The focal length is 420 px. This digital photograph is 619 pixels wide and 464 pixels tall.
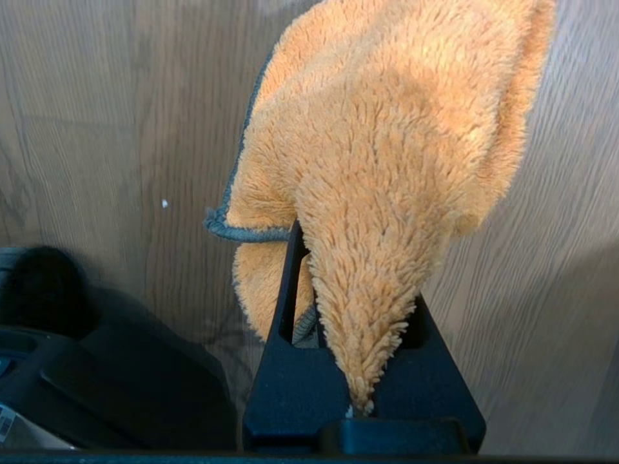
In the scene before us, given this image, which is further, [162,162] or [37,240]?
[37,240]

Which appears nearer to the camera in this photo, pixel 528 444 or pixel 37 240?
pixel 37 240

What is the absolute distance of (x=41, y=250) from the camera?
0.46 m

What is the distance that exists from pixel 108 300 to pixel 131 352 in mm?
125

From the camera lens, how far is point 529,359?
22.10 inches

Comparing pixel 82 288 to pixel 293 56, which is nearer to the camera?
pixel 293 56

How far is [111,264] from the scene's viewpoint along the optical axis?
1.707ft

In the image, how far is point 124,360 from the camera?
1.403ft

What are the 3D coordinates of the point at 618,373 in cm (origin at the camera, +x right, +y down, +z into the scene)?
(41.9, 19.3, 55.9)

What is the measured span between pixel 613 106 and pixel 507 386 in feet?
1.26

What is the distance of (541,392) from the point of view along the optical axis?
584 millimetres

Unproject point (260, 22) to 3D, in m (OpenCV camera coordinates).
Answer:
(-0.049, -0.204, 0.399)

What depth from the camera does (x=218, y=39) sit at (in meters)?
0.41

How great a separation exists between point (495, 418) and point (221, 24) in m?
0.63

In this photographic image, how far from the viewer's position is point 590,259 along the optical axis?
0.49 meters

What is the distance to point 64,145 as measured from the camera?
1.506 feet

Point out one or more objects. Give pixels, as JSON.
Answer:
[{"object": "orange fluffy cloth", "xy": [396, 141]}]

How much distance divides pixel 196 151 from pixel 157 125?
0.05 m
